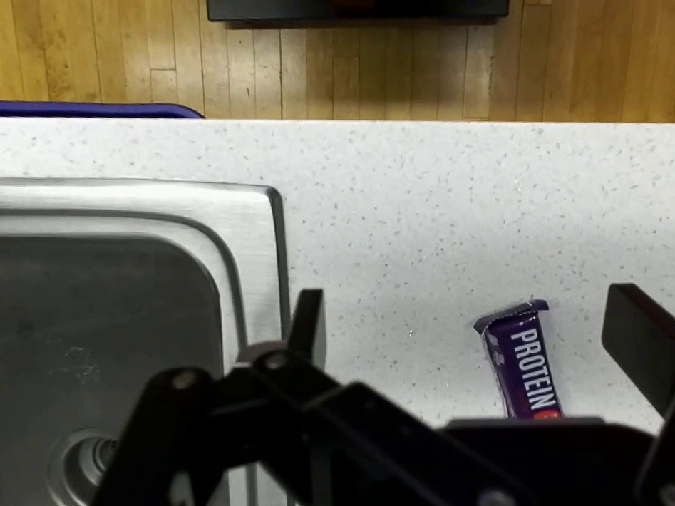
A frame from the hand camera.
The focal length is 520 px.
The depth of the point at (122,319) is 51.8 centimetres.
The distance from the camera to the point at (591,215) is 33.4 centimetres.
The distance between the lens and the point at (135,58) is 117.9 centimetres.
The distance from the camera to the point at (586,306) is 34.8 centimetres.
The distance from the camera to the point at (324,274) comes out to 35.8 centimetres.
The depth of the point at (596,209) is 33.3 centimetres.
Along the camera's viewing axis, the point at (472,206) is 33.9 centimetres out.
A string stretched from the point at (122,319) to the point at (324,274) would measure 26.0 centimetres.
